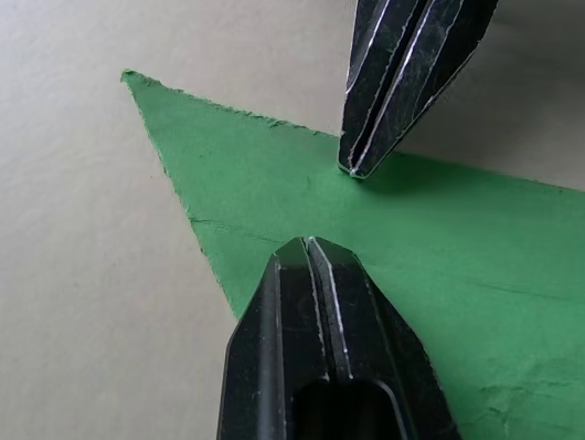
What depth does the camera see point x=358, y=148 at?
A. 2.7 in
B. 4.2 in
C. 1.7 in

B

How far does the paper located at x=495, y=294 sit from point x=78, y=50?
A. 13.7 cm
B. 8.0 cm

A

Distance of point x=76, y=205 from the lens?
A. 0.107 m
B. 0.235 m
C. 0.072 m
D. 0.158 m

A

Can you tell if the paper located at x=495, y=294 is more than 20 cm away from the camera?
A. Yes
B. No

B

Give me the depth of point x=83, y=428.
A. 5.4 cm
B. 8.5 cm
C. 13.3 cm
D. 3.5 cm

B

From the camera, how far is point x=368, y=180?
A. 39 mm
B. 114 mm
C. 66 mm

B

